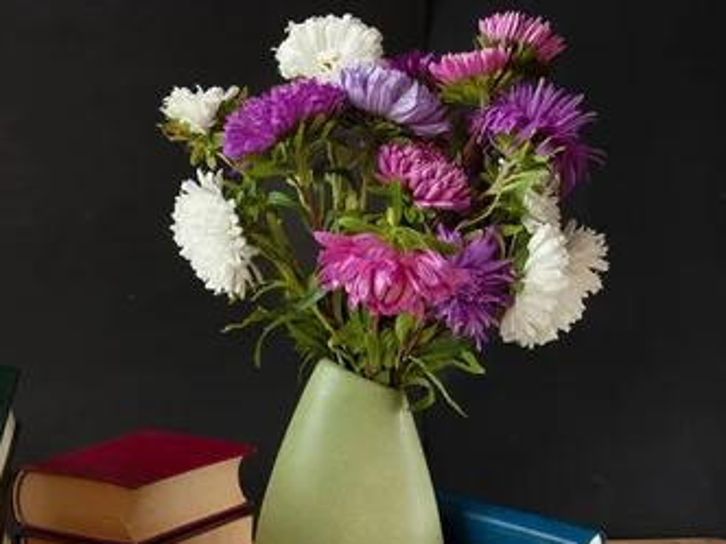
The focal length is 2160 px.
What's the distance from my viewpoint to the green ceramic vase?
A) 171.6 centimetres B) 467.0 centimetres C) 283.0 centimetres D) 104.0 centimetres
D
